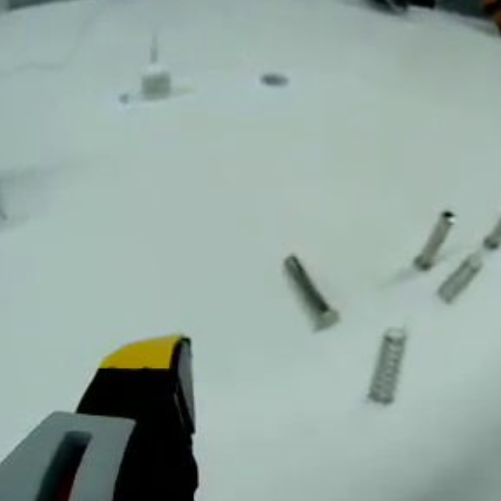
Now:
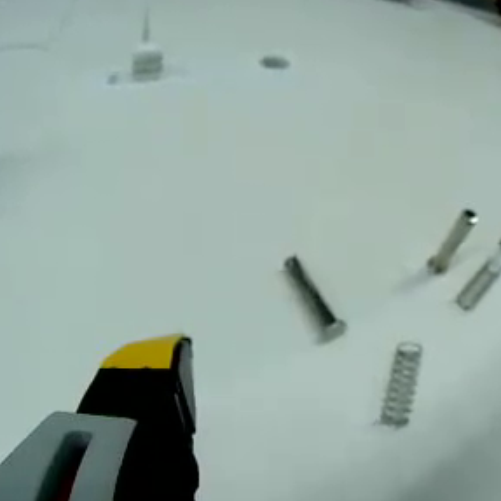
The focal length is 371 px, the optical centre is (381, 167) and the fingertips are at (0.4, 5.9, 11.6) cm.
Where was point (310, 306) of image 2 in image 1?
[306, 299]
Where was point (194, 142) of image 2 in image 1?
[202, 155]
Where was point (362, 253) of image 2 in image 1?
[354, 253]
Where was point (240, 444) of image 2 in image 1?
[240, 439]
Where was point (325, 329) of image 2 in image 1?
[320, 317]
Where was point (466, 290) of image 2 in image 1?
[448, 283]
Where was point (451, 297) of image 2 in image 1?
[434, 290]
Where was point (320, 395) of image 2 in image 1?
[316, 376]
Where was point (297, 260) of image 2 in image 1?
[296, 259]
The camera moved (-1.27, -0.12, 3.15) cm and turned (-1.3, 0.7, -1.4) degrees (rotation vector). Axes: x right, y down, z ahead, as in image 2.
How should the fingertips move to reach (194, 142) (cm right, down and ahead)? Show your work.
In image 1: (202, 155)
Lens distortion: too large to triangulate
Depth by eye ≈ 29.9 cm
Right of the camera ≈ -16.5 cm
Down from the camera ≈ -2.2 cm
Offset = (right, down, depth) - fingertips = (-16.5, -2.2, 29.9) - (0.4, 5.9, 11.6) = (-16.9, -8.1, 18.3) cm
Would the fingertips close on that exact spot? no
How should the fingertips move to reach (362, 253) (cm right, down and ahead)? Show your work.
In image 1: (354, 253)
Lens distortion: small
With the camera's turn undone = (354, 253) rotated by (1.3, -0.7, 1.4) degrees = (348, 244)
Shift in x = 348 - 362 = -14 px
Pixels from centre = 348 - 381 = -33 px
Depth = (focal length · move right - pixels from centre · move ahead) / shift = (371 · (-1.27) - (-33) · 3.15) / (-14) = (-471.17 - (-103.95)) / (-14) = -367.22 / (-14) = 26.2 cm
Right of the camera = (x - centre x) · depth / focal length = (362 - 381) · 26.2 / 371 = -1.3 cm
Down from the camera = (y - centre y) · depth / focal length = (253 - 167) · 26.2 / 371 = 6.1 cm
Offset = (right, down, depth) - fingertips = (-1.3, 6.1, 26.2) - (0.4, 5.9, 11.6) = (-1.7, 0.2, 14.6) cm
Would the fingertips close on that exact spot? no
